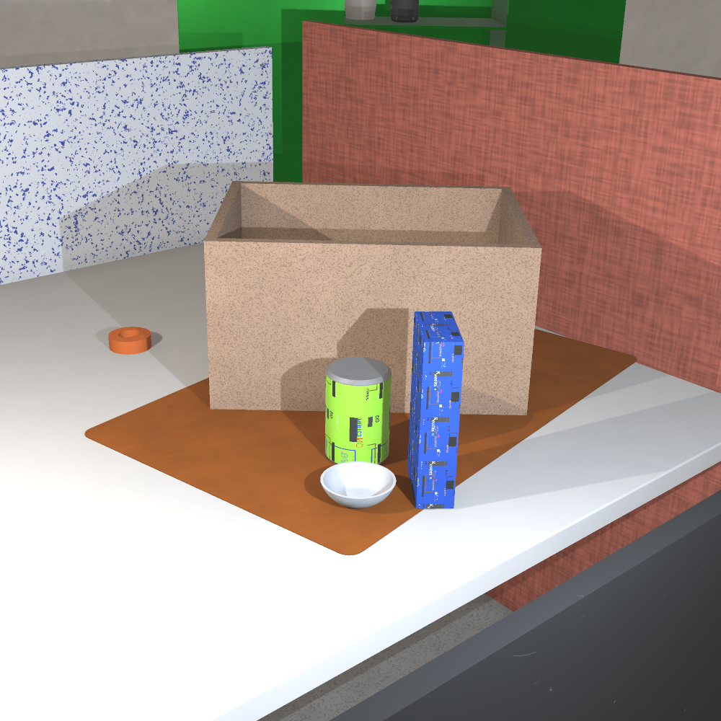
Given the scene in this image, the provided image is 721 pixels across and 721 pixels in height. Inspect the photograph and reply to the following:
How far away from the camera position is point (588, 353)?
5.077 feet

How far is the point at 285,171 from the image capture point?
2.42 meters

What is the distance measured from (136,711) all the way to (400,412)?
595 mm

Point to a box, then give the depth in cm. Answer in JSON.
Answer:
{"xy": [435, 409], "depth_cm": 109.3}

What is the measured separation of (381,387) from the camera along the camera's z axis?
118.4 centimetres

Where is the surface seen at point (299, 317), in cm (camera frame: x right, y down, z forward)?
(-7.4, -5.2, 130.4)

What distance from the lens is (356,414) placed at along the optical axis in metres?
1.19

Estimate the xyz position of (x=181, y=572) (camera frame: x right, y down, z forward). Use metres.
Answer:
(-0.171, 0.202, 1.025)

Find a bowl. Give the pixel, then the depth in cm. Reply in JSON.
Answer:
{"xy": [357, 484], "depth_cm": 117.4}

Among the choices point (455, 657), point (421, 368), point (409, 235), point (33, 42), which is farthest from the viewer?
point (33, 42)

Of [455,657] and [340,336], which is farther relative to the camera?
[340,336]

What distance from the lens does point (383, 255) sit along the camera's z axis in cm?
127.3

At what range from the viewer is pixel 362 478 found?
1.18 m

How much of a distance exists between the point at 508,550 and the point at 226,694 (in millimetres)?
337

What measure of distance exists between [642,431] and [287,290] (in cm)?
46.9

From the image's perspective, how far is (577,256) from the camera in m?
1.68

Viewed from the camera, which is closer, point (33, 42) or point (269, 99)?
point (269, 99)

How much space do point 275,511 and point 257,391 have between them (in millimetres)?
250

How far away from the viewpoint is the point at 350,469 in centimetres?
117.9
